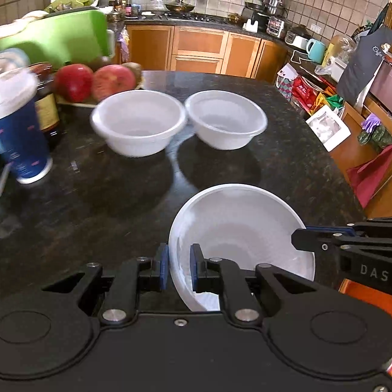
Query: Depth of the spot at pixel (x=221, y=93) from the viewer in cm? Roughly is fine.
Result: 36 cm.
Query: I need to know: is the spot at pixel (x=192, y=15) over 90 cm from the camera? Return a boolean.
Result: True
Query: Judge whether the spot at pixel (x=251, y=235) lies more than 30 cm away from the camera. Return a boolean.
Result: False
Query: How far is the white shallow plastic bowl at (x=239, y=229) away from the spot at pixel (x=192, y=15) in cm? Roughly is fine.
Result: 283 cm.
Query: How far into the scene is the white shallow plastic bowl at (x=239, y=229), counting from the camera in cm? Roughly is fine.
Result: 21 cm.
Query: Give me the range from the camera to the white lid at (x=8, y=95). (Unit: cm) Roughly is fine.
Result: 16 cm.
